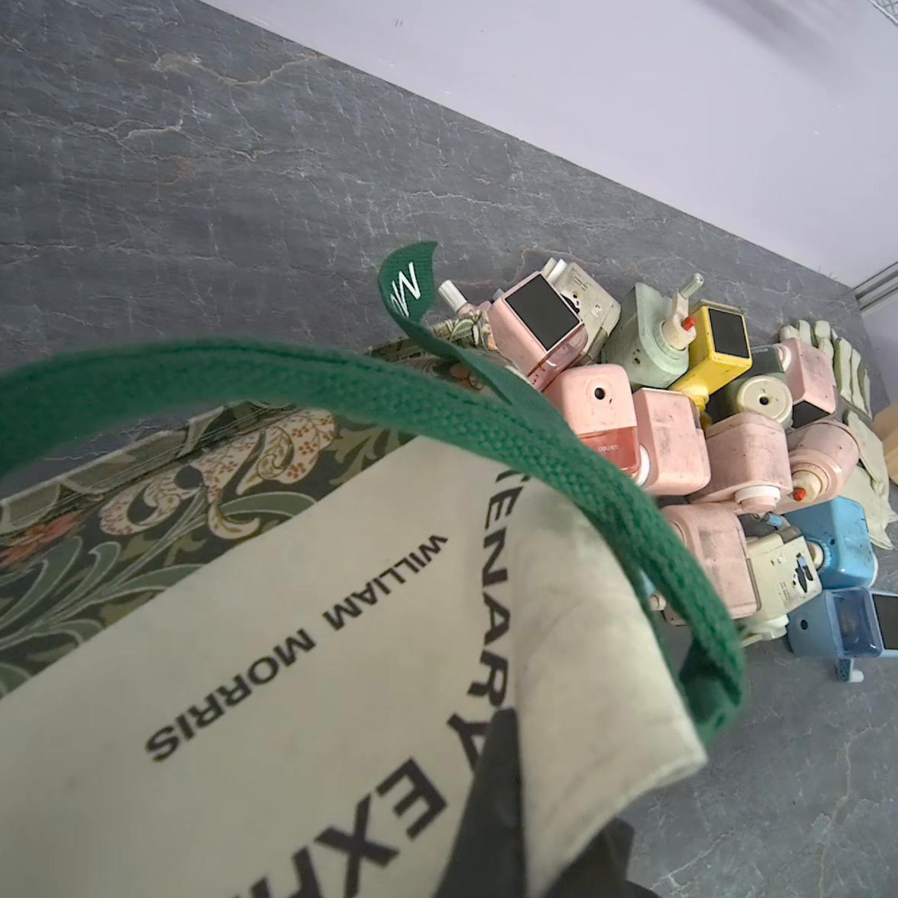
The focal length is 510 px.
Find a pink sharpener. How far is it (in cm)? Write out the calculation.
Pixel: (671, 437)
Endpoints: (669, 391), (674, 495)
Size in the image = √((674 − 669)² + (495 − 391)²) = 104 px
Real size ≈ 7.5 cm
Depth = focal length × real size / size in the image = 510 × 7.5 / 104 = 36.8 cm
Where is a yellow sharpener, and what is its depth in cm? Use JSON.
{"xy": [721, 342], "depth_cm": 42.8}
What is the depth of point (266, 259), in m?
0.356
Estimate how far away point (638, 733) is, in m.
0.071
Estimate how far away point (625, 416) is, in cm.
34.5
